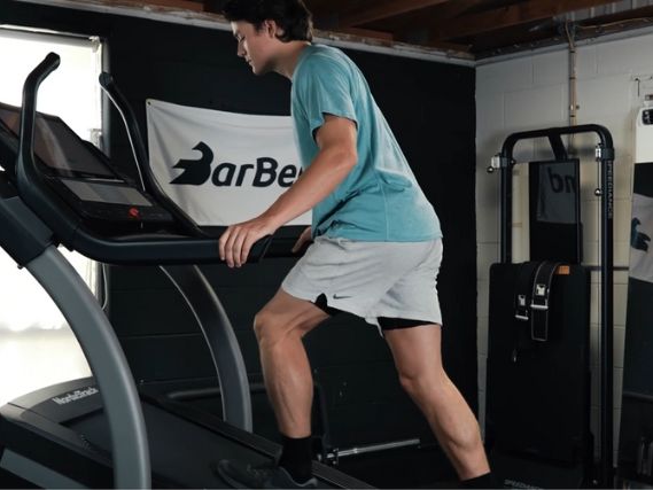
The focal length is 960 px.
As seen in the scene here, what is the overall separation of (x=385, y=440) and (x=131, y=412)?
3065 millimetres

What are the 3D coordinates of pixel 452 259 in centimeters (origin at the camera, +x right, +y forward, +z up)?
(71, 541, -8)

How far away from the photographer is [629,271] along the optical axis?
175 inches

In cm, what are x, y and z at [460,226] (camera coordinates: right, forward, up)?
(76, 545, 10)

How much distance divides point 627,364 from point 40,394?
2.74m

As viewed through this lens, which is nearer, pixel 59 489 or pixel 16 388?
pixel 59 489

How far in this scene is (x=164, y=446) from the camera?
270 centimetres

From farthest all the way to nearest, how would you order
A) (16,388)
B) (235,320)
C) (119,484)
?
(235,320) > (16,388) > (119,484)

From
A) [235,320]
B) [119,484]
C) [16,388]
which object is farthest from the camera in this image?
[235,320]

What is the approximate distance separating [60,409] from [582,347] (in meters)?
2.61

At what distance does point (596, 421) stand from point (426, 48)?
85.4 inches

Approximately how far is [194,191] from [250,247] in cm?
224

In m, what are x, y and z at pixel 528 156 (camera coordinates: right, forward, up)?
(1.09, 5.19, 0.48)

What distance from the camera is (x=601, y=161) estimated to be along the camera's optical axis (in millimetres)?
4536

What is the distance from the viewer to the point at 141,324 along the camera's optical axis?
4.22m

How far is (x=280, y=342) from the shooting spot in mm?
2383

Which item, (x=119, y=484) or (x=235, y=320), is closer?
(x=119, y=484)

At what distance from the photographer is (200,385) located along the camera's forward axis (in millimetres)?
3859

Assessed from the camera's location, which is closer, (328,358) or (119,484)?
(119,484)

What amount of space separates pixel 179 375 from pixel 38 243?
2.21 m

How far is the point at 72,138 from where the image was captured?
2.68 metres

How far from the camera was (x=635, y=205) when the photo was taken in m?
4.46

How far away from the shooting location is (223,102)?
4510 mm
